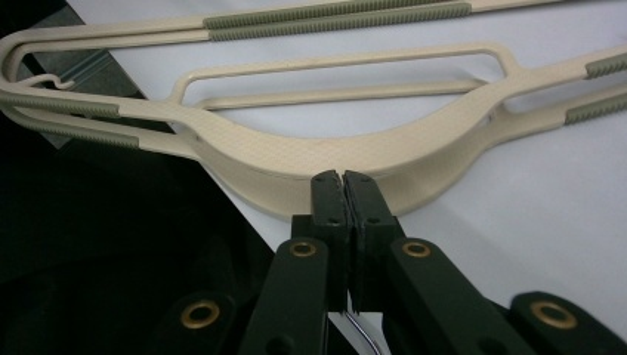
**I want to know how far the point at <334, 37> is from the point at <156, 22>. (in inches)**
4.3

**How much farther than the point at <564, 67> is the point at <460, 53> from the camera in inches?**
1.7

**What depth does the camera see the point at <43, 250> at in inches?**
6.2

**Based on this photo, what's the distance between the point at <43, 250> and the point at <460, 53> in inches?**
9.1

**Between the point at <602, 15> and the point at <564, 67>, how far is it in inches?**
3.1

**Estimate the camera's range to the point at <602, 15>. (in inches)**
6.4

